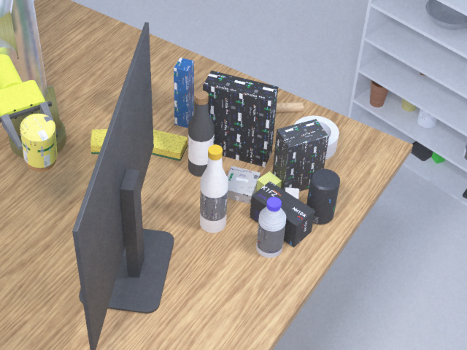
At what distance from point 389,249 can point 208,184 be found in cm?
119.5

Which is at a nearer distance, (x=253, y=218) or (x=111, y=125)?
(x=111, y=125)

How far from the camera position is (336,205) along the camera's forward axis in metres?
1.979

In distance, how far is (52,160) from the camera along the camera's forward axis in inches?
64.79

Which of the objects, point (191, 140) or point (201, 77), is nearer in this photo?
point (191, 140)

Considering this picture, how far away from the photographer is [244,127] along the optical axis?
1989mm

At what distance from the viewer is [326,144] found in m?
1.922

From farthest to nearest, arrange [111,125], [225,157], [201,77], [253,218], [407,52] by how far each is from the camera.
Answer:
[407,52] > [201,77] > [225,157] > [253,218] > [111,125]

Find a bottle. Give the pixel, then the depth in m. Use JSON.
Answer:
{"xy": [271, 229], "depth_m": 1.793}

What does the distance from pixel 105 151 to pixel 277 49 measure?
2.221 metres

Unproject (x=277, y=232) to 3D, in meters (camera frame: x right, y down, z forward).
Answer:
(0.094, 0.122, 1.803)

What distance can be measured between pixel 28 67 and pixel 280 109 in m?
0.653

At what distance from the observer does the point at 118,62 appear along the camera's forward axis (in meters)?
2.321

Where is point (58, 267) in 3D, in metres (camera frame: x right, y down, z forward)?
(-0.377, 0.200, 1.820)

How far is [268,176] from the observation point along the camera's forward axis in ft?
6.494

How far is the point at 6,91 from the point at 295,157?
65.0 centimetres

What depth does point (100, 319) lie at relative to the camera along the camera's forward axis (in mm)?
1571

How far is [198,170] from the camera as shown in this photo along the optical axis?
2012 millimetres
